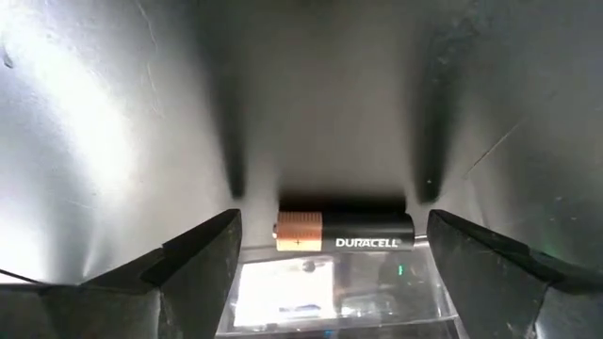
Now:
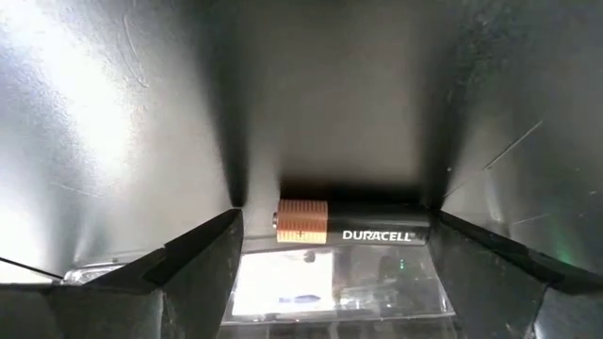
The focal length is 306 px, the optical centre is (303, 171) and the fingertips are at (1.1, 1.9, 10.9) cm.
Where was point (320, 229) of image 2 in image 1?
[316, 237]
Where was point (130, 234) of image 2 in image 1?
[136, 245]
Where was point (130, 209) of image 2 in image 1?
[135, 221]
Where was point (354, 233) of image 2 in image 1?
[346, 240]
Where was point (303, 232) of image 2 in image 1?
[300, 240]
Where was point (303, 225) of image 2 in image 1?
[300, 234]
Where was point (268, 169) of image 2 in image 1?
[266, 182]
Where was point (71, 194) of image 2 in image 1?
[76, 208]
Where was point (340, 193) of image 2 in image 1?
[334, 206]
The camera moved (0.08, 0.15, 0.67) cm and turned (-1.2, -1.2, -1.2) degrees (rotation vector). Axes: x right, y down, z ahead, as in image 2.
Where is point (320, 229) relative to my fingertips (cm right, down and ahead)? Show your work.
In image 1: (316, 237)
Lens distortion: small
Corrected for the turn = (316, 237) rotated by (1.2, 1.2, 1.2) degrees = (321, 231)
Disparity in y = 231 − 229 = 2 px, too small to triangulate
Estimated depth ≈ 9.9 cm
Right of the camera = (x − centre x) × depth ÷ focal length = (320 − 303) × 9.9 ÷ 306 = 0.6 cm
Down from the camera = (y − centre y) × depth ÷ focal length = (229 − 171) × 9.9 ÷ 306 = 1.9 cm
Offset = (right, down, depth) − fingertips = (0.6, 1.9, 9.9) − (1.1, 1.9, 10.9) = (-0.5, 0.0, -1.0) cm
Between the fingers? yes
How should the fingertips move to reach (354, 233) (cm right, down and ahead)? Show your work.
In image 1: (346, 240)
Lens distortion: small
Corrected for the turn = (346, 240) rotated by (1.2, 1.2, 1.2) degrees = (351, 234)
Disparity in x = 351 − 354 = -3 px, too small to triangulate
Estimated depth ≈ 10.0 cm
Right of the camera = (x − centre x) × depth ÷ focal length = (354 − 303) × 10.0 ÷ 306 = 1.7 cm
Down from the camera = (y − centre y) × depth ÷ focal length = (233 − 171) × 10.0 ÷ 306 = 2.0 cm
Offset = (right, down, depth) − fingertips = (1.7, 2.0, 10.0) − (1.1, 1.9, 10.9) = (0.6, 0.1, -0.9) cm
Between the fingers? yes
